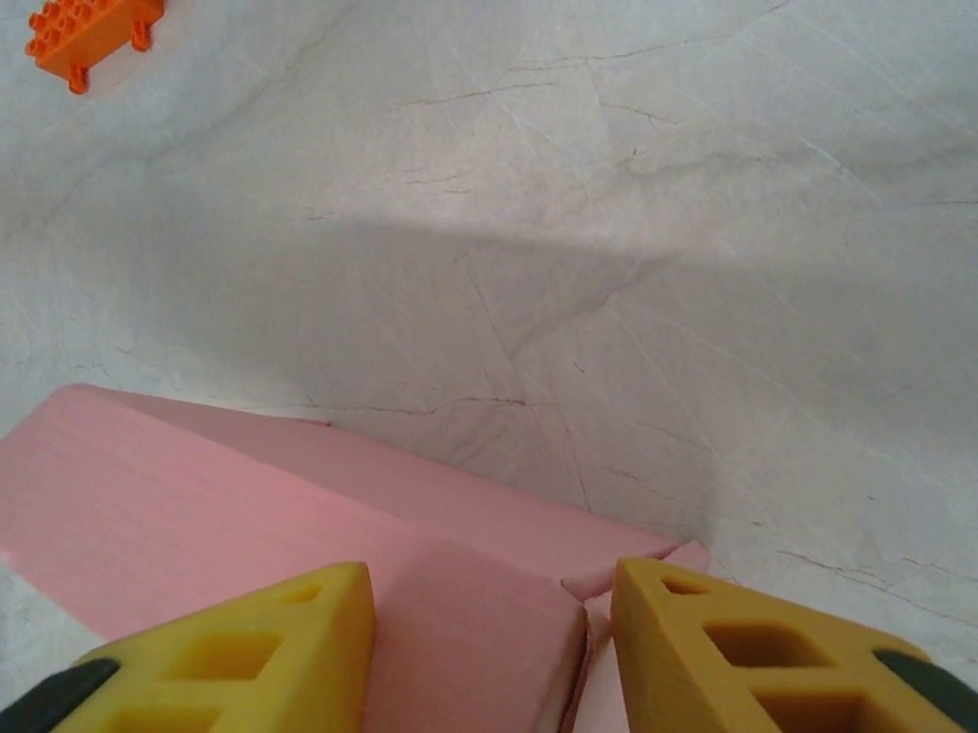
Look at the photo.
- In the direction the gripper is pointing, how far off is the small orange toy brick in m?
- Along the gripper's pointing direction, the small orange toy brick lies ahead of the fingertips by 0.313 m.
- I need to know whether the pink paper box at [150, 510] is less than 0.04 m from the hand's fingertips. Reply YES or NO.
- NO.
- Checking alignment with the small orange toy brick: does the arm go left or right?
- Compared with the jaws, the small orange toy brick is off to the left.
